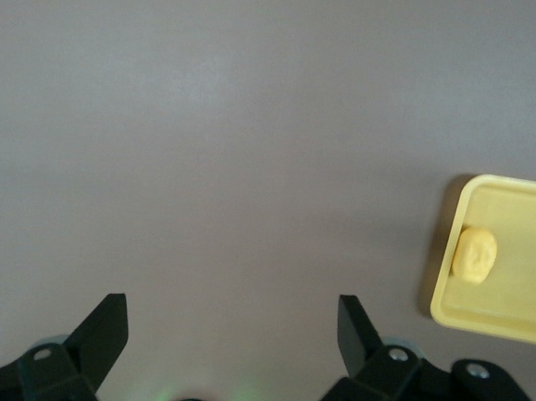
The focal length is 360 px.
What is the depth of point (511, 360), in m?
0.606
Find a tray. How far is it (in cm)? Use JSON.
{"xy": [512, 220], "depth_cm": 57.0}
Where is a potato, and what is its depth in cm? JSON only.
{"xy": [474, 254], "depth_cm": 56.2}
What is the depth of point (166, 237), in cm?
64.4
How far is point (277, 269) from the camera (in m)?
0.631
